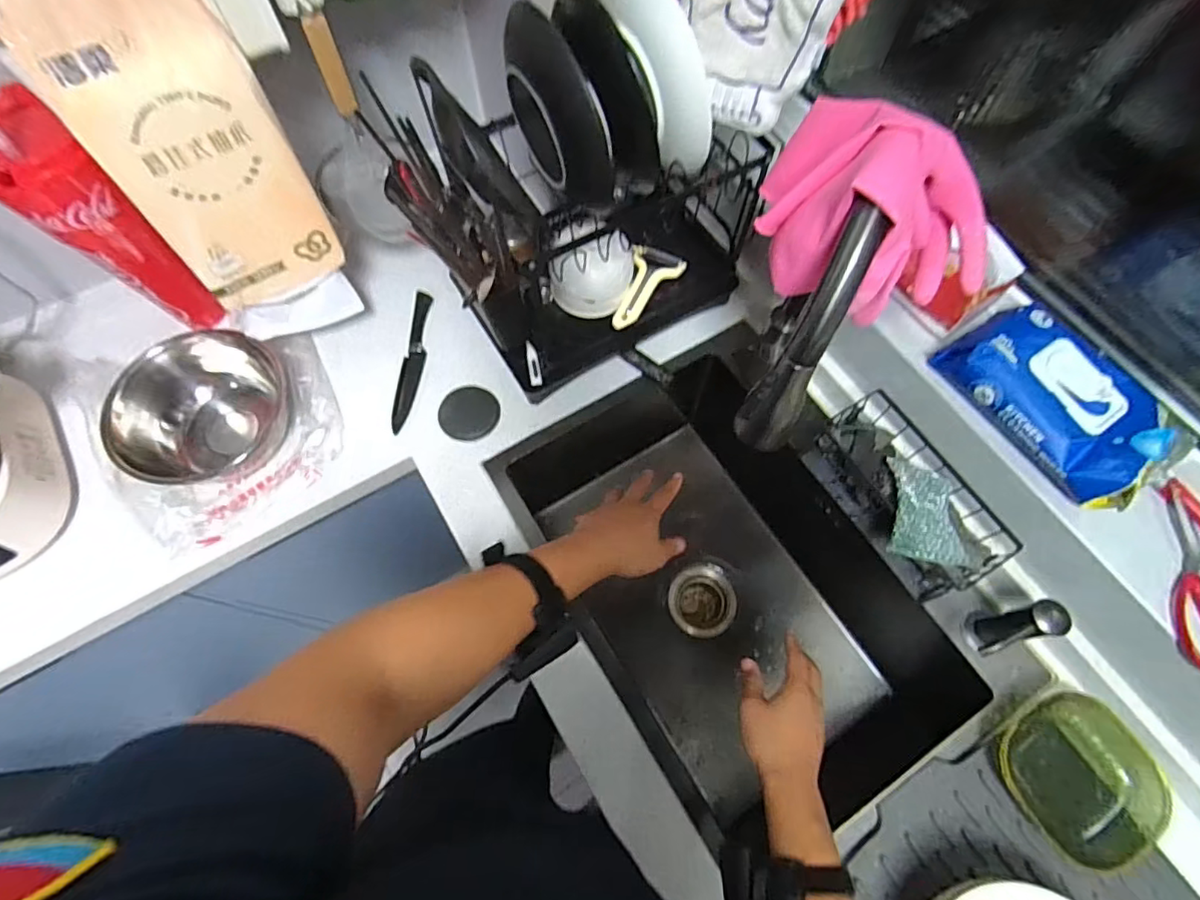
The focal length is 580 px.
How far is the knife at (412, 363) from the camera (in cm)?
83.2
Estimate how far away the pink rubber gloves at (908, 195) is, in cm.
45.1
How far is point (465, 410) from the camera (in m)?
0.790
